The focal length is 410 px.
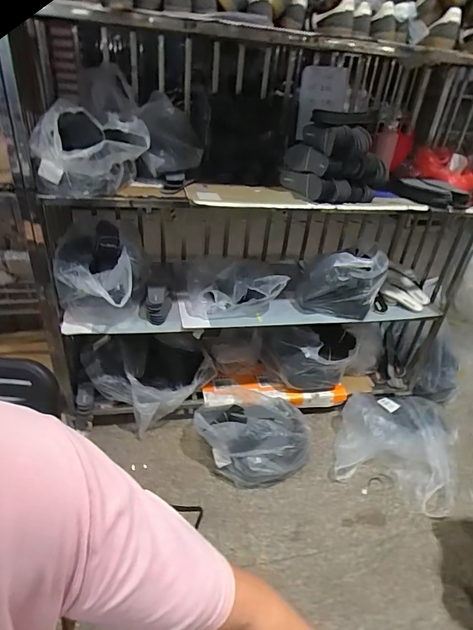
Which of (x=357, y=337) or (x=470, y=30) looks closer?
(x=470, y=30)

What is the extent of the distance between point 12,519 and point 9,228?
1556mm

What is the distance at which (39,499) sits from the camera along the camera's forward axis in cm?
20.5

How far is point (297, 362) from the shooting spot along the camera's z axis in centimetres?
166.2

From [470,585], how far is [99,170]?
1.687 metres

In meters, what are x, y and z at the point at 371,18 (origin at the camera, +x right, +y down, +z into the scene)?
(0.401, -0.879, 1.201)

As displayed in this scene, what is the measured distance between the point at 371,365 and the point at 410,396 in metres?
0.223

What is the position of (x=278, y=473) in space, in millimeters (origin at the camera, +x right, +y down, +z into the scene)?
(153, 573, 1469)

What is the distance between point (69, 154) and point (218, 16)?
18.91 inches

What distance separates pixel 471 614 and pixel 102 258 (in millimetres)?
1593

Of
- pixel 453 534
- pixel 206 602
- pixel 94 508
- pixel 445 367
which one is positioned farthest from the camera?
pixel 445 367

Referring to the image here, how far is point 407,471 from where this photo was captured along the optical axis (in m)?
1.613

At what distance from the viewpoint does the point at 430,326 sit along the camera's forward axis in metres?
1.800

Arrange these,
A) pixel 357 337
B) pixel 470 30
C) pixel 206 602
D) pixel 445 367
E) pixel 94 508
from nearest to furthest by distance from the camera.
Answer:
1. pixel 94 508
2. pixel 206 602
3. pixel 470 30
4. pixel 357 337
5. pixel 445 367

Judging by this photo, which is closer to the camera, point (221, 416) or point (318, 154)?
point (318, 154)

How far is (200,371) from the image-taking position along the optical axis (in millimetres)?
1677

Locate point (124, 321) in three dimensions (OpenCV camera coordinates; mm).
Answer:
(-377, 23, 1368)

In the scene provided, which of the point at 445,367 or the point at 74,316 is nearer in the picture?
the point at 74,316

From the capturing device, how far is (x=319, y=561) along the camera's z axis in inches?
52.61

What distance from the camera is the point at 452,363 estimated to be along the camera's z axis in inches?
77.60

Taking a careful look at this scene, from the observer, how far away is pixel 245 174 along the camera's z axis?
1500 millimetres

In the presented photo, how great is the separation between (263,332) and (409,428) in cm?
76.1

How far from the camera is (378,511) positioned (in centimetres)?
148.1
